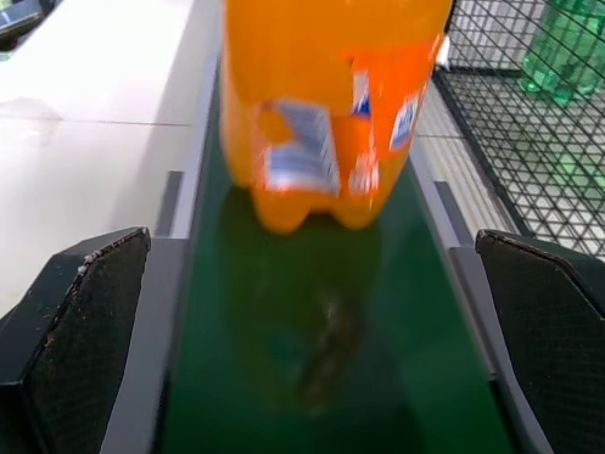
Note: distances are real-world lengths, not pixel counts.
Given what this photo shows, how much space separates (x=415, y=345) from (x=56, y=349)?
109mm

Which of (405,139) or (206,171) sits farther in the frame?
(206,171)

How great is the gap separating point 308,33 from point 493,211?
197 mm

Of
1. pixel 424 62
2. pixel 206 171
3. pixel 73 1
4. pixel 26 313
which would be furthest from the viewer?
pixel 73 1

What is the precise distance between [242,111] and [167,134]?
0.658 ft

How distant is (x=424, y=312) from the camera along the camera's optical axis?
15.5 cm

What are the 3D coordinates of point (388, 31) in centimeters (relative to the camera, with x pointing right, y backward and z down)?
(2.3, -12.7, -5.2)

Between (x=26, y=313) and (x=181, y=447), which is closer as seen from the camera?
(x=26, y=313)

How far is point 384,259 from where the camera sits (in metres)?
0.171

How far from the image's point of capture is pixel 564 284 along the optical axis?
7.6 cm

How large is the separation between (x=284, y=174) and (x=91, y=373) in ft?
0.319

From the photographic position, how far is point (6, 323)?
6.1 centimetres

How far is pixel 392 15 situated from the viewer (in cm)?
12.5

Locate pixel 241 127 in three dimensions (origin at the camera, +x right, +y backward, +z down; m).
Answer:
(-0.020, -0.154, -0.032)

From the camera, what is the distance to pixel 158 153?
12.43 inches

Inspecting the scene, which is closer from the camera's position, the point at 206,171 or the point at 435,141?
the point at 206,171

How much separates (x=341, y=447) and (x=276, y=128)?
9.0 centimetres

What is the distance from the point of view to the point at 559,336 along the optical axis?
77mm

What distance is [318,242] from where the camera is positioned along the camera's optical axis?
0.175 meters

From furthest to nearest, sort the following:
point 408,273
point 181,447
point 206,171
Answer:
1. point 206,171
2. point 408,273
3. point 181,447

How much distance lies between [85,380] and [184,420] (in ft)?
0.203

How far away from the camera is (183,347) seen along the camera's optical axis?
0.455 ft

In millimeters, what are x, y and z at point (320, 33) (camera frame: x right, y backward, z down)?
(5, -126, -52)
